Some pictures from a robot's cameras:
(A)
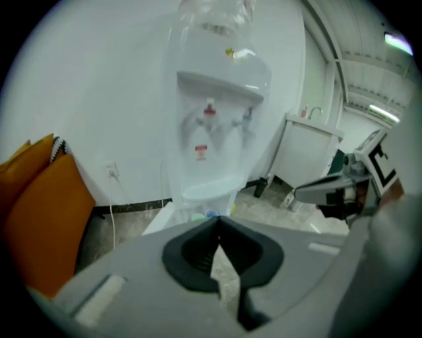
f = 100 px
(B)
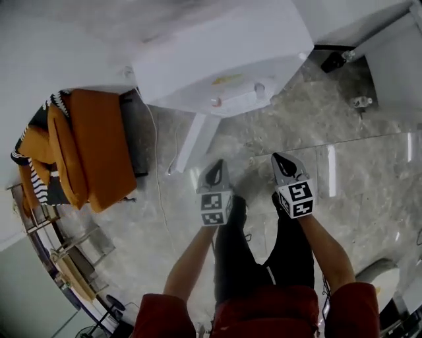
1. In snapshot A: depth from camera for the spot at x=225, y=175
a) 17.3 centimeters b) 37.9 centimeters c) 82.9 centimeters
b
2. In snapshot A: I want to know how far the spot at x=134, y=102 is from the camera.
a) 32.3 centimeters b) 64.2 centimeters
a
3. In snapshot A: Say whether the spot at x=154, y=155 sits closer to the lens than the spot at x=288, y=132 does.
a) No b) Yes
b
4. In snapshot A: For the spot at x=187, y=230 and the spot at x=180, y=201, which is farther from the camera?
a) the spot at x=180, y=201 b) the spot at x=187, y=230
a
